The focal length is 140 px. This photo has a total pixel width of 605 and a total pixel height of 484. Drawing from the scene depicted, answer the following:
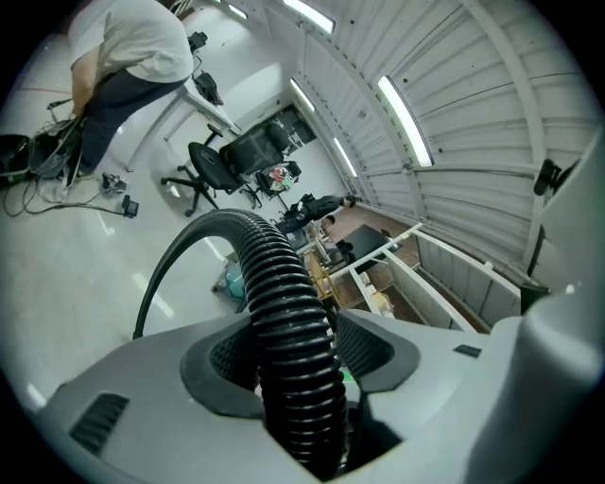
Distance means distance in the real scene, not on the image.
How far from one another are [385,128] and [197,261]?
3.109 m

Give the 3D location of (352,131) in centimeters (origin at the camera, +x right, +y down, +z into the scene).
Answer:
(125.0, -284.3, 308.7)

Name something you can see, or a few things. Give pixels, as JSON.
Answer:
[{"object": "hose", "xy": [283, 312]}]

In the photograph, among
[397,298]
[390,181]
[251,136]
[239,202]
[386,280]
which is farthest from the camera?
[390,181]

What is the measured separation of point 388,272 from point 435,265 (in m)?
0.756

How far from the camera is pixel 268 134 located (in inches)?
52.77

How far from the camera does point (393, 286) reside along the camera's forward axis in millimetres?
1700

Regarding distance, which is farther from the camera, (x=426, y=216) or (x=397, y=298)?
(x=426, y=216)

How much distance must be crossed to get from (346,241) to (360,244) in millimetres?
418

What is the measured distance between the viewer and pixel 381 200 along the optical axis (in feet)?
13.214

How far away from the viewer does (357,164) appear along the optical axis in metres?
3.852

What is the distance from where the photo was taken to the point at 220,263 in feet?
4.080

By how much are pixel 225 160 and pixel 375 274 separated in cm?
255.1

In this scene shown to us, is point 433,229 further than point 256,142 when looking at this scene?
Yes

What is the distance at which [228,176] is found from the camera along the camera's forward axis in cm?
124.4

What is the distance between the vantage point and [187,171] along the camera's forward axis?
1202mm

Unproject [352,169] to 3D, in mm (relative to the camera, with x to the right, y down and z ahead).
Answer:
(1394, -2075, 3785)

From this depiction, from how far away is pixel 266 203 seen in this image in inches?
143.66
